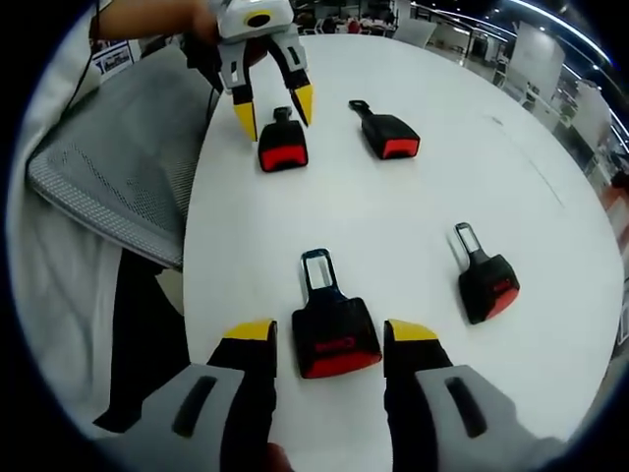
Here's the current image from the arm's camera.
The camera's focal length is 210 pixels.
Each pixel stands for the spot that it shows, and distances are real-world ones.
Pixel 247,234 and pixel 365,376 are 14.9 cm apart.
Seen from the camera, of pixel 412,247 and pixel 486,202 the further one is pixel 486,202.
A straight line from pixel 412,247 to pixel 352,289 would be 6.6 cm long.
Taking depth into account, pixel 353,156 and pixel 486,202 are 18.0 cm apart.
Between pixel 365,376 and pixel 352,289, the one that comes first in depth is pixel 365,376.
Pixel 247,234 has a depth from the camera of 17.7 cm.
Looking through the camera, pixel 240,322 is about 13.8 cm away.
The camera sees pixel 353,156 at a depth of 23.2 cm.
